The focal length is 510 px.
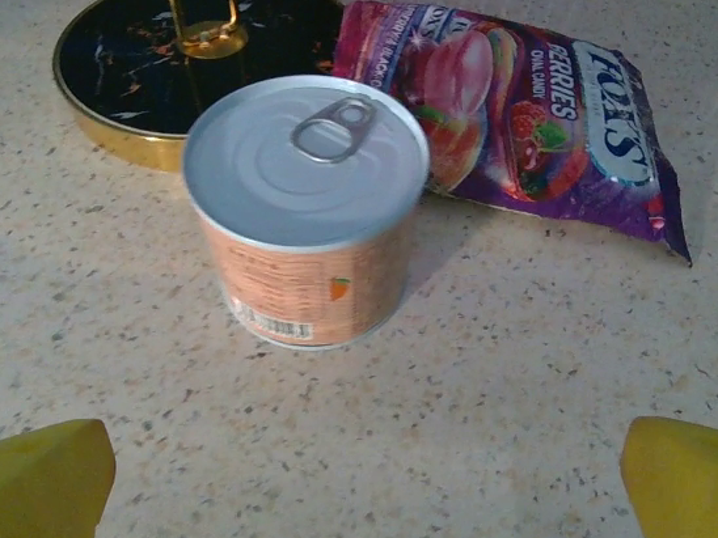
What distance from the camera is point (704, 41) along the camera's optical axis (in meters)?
0.32

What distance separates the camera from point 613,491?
16.4 cm

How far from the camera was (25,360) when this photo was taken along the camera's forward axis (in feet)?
0.59

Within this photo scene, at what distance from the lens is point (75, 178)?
229mm

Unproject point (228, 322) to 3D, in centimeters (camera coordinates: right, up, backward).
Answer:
(-4.9, -2.0, -19.1)

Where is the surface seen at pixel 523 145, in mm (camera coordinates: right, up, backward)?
(70, 52, -216)

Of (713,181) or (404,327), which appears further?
(713,181)

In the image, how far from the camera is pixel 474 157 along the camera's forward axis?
214 millimetres

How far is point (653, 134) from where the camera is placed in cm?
24.6

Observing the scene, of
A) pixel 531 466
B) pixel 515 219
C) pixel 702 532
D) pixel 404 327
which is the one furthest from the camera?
pixel 515 219

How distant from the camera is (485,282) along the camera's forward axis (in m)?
0.21

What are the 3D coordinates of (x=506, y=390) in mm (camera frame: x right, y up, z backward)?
(52, -43, -181)

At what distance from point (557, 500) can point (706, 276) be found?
0.396 ft

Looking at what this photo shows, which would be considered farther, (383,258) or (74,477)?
(383,258)

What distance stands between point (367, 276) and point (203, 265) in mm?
82

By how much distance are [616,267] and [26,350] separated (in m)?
0.23

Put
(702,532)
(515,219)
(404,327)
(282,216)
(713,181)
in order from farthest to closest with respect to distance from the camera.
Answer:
(713,181)
(515,219)
(404,327)
(282,216)
(702,532)

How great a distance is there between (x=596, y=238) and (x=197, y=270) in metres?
0.17

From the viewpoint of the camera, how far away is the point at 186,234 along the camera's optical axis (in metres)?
0.21

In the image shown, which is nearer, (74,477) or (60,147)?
(74,477)

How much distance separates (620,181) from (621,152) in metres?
0.02

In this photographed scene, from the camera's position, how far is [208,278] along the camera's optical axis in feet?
0.66

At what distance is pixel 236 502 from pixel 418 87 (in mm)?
186
